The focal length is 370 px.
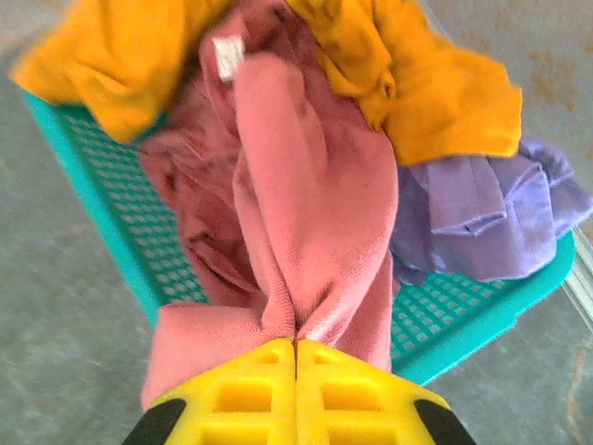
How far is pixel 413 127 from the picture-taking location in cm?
24.3

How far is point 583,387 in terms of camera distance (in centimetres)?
31.7

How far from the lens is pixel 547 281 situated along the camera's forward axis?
0.229 metres

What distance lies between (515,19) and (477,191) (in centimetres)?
19.8

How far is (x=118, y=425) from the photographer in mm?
353

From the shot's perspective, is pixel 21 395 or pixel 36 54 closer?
pixel 36 54

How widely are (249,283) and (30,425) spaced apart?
0.268m

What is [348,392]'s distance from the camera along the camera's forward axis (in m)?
0.071

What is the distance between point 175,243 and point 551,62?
0.339 metres

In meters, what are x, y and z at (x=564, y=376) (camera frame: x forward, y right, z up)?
(0.319, 0.232, -0.134)

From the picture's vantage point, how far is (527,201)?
0.701 feet

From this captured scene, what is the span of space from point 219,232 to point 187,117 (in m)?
0.102

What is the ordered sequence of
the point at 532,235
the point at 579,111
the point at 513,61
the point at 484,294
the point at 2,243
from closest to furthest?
the point at 532,235, the point at 484,294, the point at 579,111, the point at 513,61, the point at 2,243

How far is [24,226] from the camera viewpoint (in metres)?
0.384

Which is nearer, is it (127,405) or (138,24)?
(138,24)

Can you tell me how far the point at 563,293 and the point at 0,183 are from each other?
56.4 cm

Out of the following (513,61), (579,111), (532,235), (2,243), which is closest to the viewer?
(532,235)

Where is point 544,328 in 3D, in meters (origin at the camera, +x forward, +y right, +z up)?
(0.325, 0.219, -0.093)

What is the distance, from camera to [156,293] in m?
0.255

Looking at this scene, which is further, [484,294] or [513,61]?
[513,61]

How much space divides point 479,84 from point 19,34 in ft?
1.550

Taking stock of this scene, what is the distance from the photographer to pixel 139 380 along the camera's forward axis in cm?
35.6

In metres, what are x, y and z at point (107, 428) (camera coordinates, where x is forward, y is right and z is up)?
(0.354, -0.180, -0.196)
